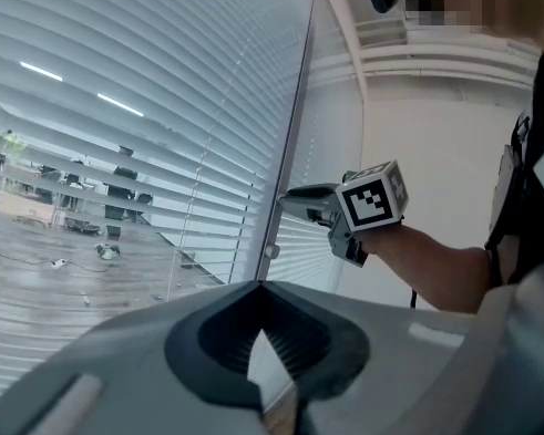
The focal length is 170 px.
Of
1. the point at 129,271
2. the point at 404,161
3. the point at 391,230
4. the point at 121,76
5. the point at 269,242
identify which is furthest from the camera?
the point at 404,161

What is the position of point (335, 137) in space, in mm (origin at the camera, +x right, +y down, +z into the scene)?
(290, -352, 681)

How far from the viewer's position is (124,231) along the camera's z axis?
152mm

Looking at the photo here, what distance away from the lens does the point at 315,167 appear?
0.54 meters

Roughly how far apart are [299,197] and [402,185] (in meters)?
0.17

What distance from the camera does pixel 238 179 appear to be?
279 millimetres

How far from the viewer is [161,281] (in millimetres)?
199

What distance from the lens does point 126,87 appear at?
0.362 ft

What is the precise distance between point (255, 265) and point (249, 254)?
0.083 ft

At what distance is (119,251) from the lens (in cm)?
15.1

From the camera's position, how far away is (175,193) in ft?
0.64

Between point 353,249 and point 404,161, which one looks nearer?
point 353,249

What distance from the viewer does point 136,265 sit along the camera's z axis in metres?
0.17

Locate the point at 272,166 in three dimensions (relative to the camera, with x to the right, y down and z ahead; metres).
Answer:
(0.001, -0.106, 0.336)

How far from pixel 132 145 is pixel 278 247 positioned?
304 millimetres

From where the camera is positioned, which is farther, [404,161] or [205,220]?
[404,161]

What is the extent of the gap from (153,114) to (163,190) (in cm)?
9.5

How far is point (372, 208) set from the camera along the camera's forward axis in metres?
0.19

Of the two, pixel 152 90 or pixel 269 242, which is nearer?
pixel 152 90

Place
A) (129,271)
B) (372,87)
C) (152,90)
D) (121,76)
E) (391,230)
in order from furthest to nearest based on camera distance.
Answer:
(372,87)
(391,230)
(129,271)
(152,90)
(121,76)

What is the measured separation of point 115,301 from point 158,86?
0.890 ft

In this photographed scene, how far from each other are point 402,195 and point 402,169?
4.748 feet

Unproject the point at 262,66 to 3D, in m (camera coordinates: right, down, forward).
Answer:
(-0.015, -0.299, 0.256)
